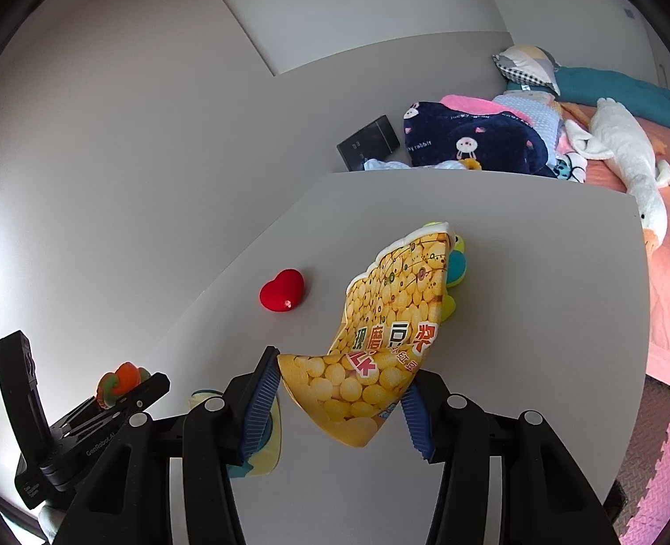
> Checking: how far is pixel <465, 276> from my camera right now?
Approximately 0.190 m.
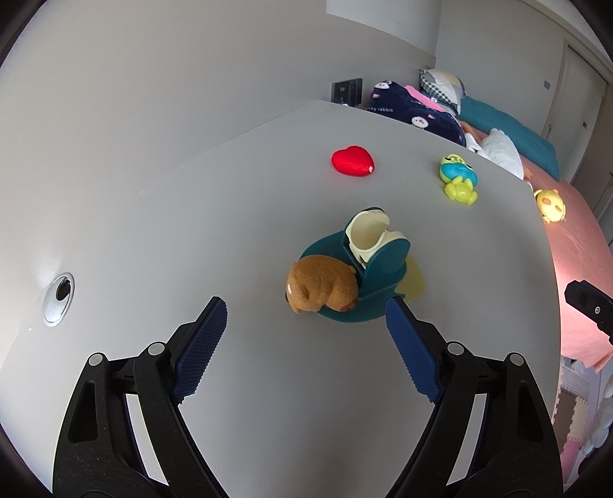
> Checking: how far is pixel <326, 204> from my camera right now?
Approximately 0.223 m.
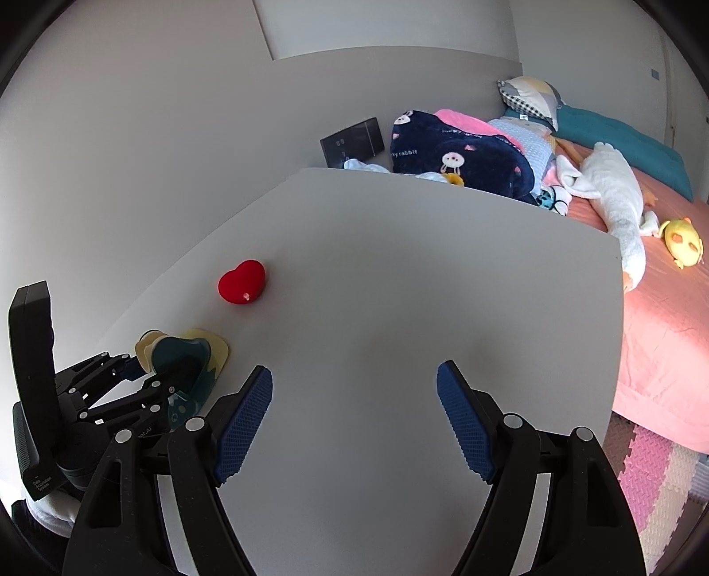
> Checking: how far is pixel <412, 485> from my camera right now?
Approximately 0.115 m.
